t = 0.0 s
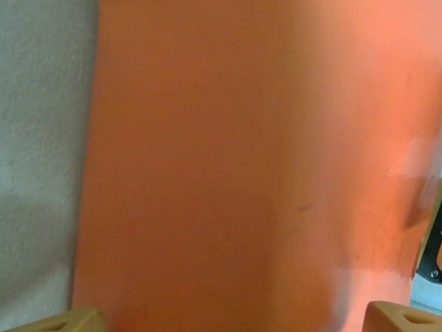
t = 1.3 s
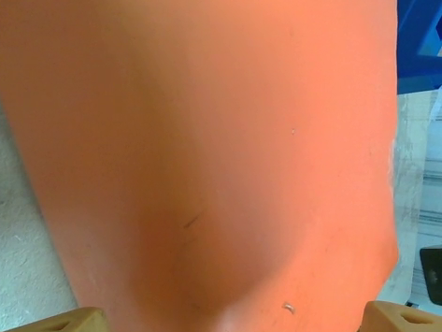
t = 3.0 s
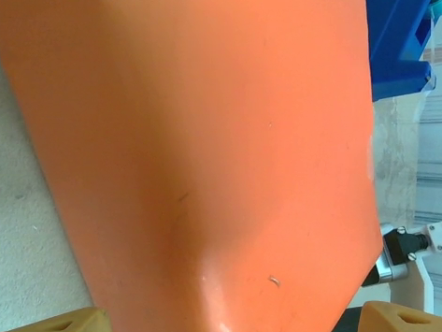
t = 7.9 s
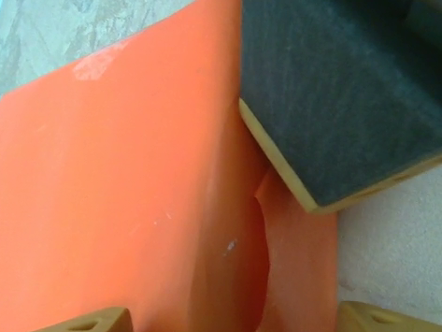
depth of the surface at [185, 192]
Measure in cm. 9.4 cm
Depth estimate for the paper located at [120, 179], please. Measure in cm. 11.2 cm
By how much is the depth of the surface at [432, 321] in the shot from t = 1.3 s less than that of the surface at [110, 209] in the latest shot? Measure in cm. 3.7 cm
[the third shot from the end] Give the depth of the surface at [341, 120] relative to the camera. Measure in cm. 12.8 cm
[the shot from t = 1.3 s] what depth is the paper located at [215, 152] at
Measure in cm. 8.1 cm
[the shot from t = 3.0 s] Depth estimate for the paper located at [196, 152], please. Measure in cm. 9.1 cm
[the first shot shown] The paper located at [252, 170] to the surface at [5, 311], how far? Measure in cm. 7.8 cm
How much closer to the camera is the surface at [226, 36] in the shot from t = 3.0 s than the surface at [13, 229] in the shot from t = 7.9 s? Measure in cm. 4.7 cm
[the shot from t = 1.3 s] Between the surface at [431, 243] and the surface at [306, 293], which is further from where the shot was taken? the surface at [431, 243]
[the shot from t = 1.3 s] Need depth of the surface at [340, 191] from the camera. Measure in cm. 13.1 cm
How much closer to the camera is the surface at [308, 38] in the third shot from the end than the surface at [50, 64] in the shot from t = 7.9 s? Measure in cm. 23.3 cm
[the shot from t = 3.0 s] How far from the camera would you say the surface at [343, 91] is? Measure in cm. 15.9 cm
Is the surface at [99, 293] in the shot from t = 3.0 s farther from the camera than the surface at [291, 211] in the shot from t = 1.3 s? yes
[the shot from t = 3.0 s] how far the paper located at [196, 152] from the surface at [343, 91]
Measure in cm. 9.4 cm
